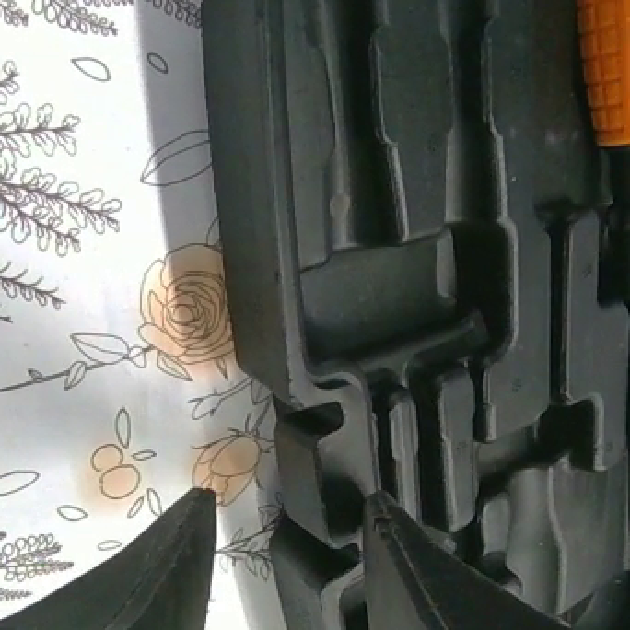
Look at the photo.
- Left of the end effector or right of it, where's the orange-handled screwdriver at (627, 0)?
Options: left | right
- right
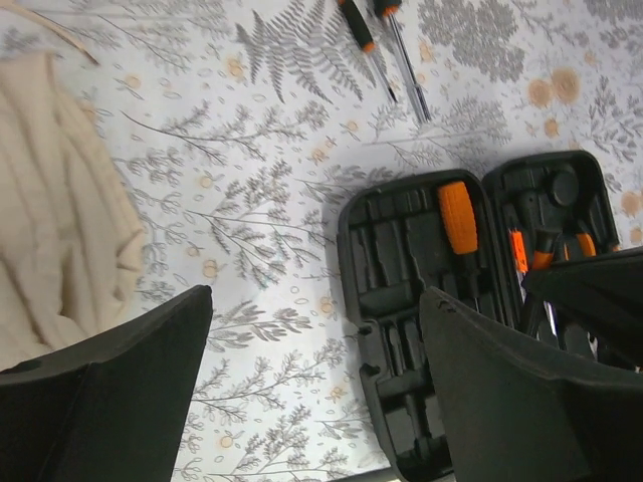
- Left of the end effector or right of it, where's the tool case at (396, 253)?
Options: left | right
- right
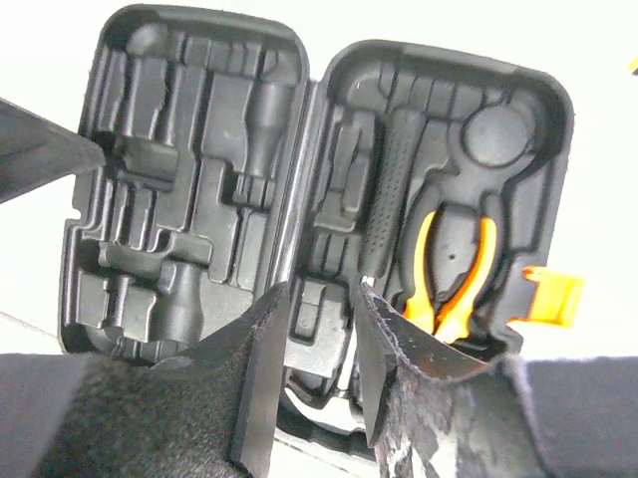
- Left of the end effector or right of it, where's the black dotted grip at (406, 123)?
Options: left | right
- right
